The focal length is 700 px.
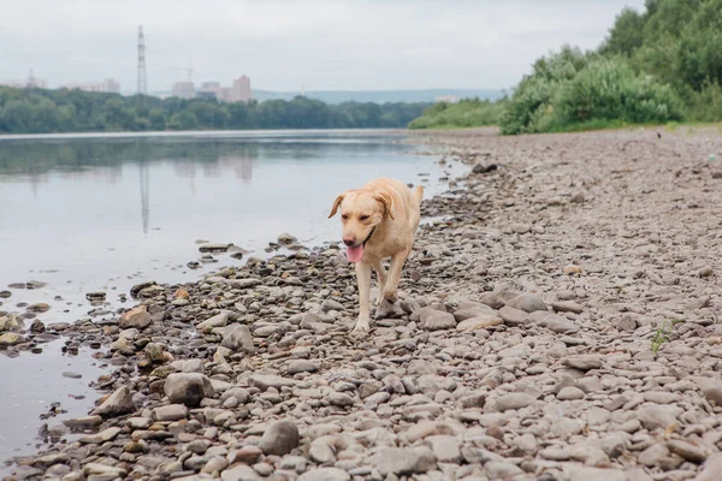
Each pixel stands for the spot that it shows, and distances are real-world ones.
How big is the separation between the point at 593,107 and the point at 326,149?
1840 cm

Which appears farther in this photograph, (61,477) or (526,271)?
(526,271)

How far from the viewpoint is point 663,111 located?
1391 inches

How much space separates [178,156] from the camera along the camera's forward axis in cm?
3984

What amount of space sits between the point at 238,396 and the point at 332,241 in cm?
749

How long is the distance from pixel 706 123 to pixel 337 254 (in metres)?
29.0

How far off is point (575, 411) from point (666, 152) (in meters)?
18.3

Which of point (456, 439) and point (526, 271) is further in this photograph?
point (526, 271)

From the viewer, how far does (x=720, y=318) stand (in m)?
5.35

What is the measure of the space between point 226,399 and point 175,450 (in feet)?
2.04

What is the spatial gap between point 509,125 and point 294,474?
45798mm

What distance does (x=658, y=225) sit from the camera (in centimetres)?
987

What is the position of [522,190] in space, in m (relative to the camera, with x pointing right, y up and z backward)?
(3.62, 1.12, -15.72)

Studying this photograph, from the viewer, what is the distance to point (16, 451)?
429 cm

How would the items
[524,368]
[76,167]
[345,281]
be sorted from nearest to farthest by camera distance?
[524,368]
[345,281]
[76,167]

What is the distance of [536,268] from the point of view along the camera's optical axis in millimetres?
8086

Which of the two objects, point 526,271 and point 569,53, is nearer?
point 526,271

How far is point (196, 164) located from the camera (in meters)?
33.8

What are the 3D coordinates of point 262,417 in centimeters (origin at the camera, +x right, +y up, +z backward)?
(-62, -113, -446)

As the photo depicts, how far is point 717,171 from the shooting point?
14062 millimetres

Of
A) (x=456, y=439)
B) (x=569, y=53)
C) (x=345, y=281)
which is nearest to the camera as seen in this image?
(x=456, y=439)

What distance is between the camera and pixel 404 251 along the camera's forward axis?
650cm

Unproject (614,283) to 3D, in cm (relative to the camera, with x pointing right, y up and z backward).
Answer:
(251, -42, -695)
